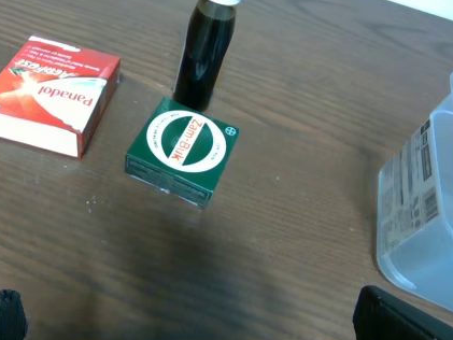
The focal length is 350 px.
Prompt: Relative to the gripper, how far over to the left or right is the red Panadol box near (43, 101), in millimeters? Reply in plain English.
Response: Roughly 92 millimeters to the left for the red Panadol box near (43, 101).

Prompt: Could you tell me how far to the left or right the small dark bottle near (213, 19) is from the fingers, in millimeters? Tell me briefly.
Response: Maybe 22 millimeters to the right.

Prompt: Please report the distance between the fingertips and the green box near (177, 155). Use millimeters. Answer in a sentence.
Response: I estimate 149 millimeters.

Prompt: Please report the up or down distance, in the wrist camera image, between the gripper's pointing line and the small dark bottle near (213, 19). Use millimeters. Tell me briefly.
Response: 68 millimeters up.

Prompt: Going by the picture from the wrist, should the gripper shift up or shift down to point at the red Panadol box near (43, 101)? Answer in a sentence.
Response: Camera frame says up.

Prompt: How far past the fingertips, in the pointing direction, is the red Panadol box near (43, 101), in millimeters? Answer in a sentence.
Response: It's 163 millimeters.

